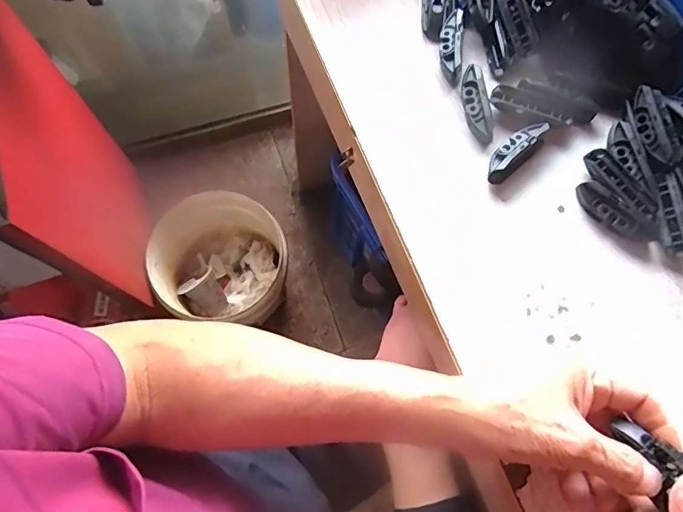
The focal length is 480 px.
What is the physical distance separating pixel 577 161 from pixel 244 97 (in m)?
1.120

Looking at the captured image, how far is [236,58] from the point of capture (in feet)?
4.215

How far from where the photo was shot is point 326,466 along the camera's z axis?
0.668 meters

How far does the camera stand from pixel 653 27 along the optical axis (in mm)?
408

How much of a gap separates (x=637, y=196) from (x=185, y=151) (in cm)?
111.0

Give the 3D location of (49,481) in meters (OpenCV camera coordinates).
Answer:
(-0.139, 0.108, 0.228)

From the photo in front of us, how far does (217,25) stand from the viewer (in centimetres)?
119.9

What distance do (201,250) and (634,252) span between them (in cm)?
87.7

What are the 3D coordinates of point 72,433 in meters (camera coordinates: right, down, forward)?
(-0.147, 0.097, 0.261)

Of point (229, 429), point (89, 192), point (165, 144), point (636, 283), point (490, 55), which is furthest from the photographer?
point (165, 144)

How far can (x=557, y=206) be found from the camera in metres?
0.407

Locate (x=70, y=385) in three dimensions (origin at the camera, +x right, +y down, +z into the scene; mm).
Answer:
(-150, 72, 264)

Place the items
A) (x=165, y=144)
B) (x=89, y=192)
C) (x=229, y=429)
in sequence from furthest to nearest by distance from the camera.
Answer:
1. (x=165, y=144)
2. (x=89, y=192)
3. (x=229, y=429)

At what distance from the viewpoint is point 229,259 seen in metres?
1.095

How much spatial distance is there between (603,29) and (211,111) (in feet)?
3.837

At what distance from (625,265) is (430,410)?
0.224m

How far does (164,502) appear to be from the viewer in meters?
0.305

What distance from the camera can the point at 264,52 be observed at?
1.260 m

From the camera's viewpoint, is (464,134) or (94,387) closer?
(94,387)

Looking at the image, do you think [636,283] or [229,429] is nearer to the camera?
[229,429]

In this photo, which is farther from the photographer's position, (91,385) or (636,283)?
(636,283)

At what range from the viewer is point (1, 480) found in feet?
0.666

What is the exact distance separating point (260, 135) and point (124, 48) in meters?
0.401
